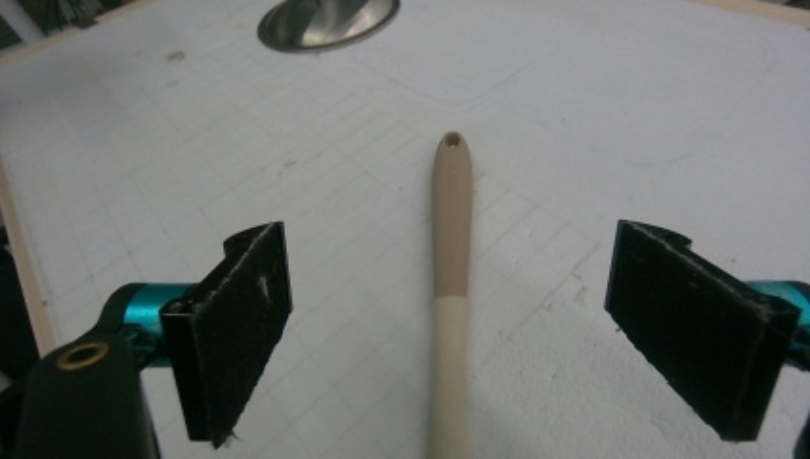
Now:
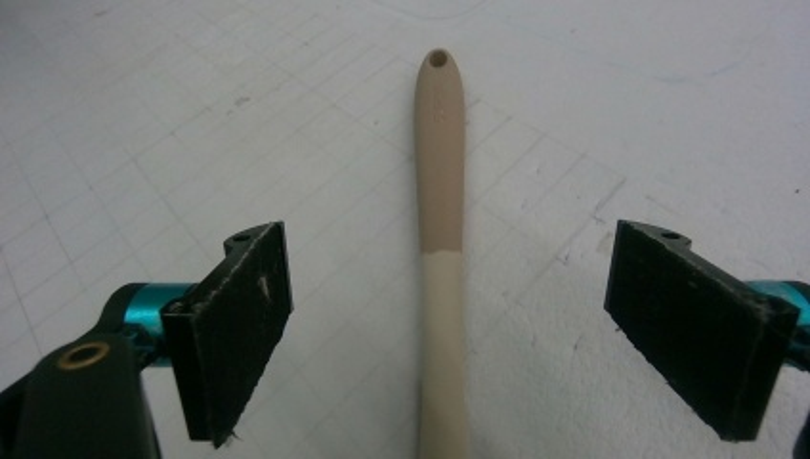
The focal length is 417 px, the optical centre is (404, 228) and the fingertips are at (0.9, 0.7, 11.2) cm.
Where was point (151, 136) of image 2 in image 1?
[215, 190]
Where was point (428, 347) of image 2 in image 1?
[439, 369]
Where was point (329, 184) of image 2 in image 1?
[361, 238]
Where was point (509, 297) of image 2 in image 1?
[503, 335]
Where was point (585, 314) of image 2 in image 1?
[562, 350]
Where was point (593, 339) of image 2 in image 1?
[567, 370]
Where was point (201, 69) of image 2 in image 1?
[256, 135]
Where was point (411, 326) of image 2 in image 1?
[425, 353]
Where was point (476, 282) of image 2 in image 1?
[477, 321]
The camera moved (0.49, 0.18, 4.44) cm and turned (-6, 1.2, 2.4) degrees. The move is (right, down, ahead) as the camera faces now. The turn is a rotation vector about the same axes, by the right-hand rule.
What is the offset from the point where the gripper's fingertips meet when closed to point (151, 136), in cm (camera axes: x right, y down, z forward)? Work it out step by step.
Match in image 1: (215, 190)
Lens distortion: small
With the camera's turn undone = (215, 190) rotated by (6, -1.2, -2.4) degrees = (199, 153)
Disparity in x = 199 − 151 = 48 px
Pixels from centre = 199 − 404 = -205 px
Depth = (focal length × move right − pixels from centre × move ahead) ÷ disparity = (417 × 0.49 − (-205) × 4.44) ÷ 48 = (204.33 − (-910.2)) ÷ 48 = 1114.53 ÷ 48 = 23.2 cm
Right of the camera ≈ -14.3 cm
Down from the camera ≈ -5.2 cm
From the fingertips = (right, down, depth) − fingertips = (-14.3, -5.2, 23.2) − (0.9, 0.7, 11.2) = (-15.2, -5.9, 12.0) cm
Between the fingers? no
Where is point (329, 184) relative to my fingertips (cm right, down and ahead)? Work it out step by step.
Match in image 1: (361, 238)
Lens distortion: small
With the camera's turn undone = (361, 238) rotated by (6, -1.2, -2.4) degrees = (352, 196)
Disparity in x = 352 − 329 = 23 px
Pixels from centre = 352 − 404 = -52 px
Depth = (focal length × move right − pixels from centre × move ahead) ÷ disparity = (417 × 0.49 − (-52) × 4.44) ÷ 23 = (204.33 − (-230.88)) ÷ 23 = 435.21 ÷ 23 = 18.9 cm
Right of the camera = (x − centre x) × depth ÷ focal length = (329 − 404) × 18.9 ÷ 417 = -3.4 cm
Down from the camera = (y − centre y) × depth ÷ focal length = (184 − 228) × 18.9 ÷ 417 = -2.0 cm
From the fingertips = (right, down, depth) − fingertips = (-3.4, -2.0, 18.9) − (0.9, 0.7, 11.2) = (-4.3, -2.7, 7.7) cm
Between the fingers? no
